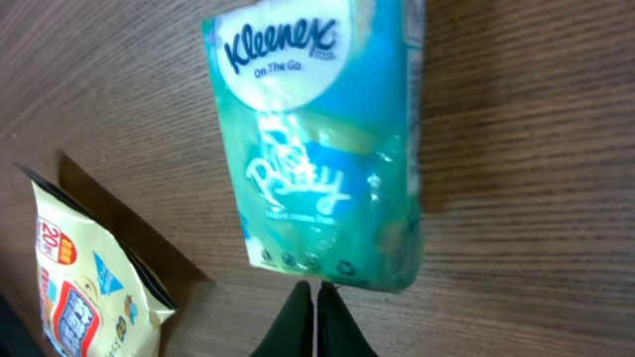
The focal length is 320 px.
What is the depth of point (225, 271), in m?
0.169
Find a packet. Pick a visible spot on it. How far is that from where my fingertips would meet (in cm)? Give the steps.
Where the fingertips would meet: pixel (313, 295), depth ≈ 9.5 cm
Packet: pixel (316, 59), depth ≈ 5.9 cm
Forward = object depth - fingertip depth = 5.9 - 9.5 = -3.6 cm
Right of the fingertips ≈ 0.0 cm
Down from the fingertips ≈ -5.7 cm
Straight-line distance = √(forward² + right² + down²) = √((-3.6)² + 0.0² + (-5.7)²) = 6.7 cm
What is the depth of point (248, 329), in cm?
18.0
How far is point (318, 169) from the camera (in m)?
0.065
